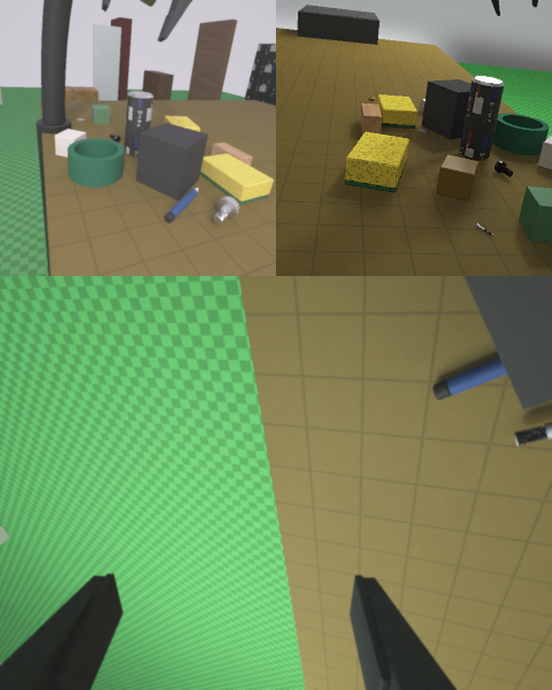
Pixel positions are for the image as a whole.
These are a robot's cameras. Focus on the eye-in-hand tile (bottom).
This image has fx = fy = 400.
What's the offset between my fingertips and the marker, per axis of my own frame?
a) left 5.7 inches; up 0.4 inches; forward 7.5 inches
b) right 5.7 inches; up 0.4 inches; forward 7.5 inches
b
